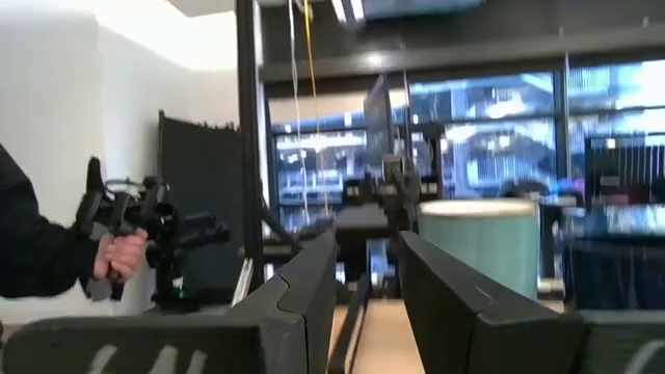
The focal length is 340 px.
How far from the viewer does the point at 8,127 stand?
265.7cm

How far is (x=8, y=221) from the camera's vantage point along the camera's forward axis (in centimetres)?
60.0

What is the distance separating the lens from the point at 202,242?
0.980 m

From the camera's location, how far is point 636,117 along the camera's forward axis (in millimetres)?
3234

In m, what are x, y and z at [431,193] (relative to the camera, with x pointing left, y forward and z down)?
(-0.166, 0.608, 0.011)

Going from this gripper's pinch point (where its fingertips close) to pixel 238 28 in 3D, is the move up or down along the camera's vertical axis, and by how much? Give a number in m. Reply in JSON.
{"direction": "up", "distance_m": 0.394}

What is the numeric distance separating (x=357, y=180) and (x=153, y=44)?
3258 millimetres

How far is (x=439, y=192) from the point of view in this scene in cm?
61.8

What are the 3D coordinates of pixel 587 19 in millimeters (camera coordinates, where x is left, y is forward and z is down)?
(-2353, 3164, -1602)

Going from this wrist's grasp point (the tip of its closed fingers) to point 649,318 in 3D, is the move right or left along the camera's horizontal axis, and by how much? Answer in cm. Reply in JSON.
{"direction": "right", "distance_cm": 2.2}

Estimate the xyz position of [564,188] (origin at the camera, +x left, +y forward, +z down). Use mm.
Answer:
(-1599, 2373, 5)

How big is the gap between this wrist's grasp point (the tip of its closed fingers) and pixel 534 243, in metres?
0.192

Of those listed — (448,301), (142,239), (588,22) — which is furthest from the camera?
(588,22)

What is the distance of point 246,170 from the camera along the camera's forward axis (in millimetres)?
801

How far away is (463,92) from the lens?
3505mm

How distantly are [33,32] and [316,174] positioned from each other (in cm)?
263.5

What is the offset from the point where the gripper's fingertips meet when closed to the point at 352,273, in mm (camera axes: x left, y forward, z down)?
(-34, 1014, 268)

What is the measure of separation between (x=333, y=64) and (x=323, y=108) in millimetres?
467

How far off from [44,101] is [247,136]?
2.849 metres

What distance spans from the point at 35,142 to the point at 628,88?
525.9 centimetres

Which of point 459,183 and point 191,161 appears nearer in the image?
point 191,161

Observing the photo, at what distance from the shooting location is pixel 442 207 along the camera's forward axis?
276mm

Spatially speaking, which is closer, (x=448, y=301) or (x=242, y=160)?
(x=448, y=301)

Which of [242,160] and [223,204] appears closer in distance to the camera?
[242,160]

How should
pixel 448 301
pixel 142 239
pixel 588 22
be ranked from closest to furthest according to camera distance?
pixel 448 301 → pixel 142 239 → pixel 588 22

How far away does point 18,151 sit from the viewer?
8.694 feet

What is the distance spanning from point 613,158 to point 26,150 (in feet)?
13.714
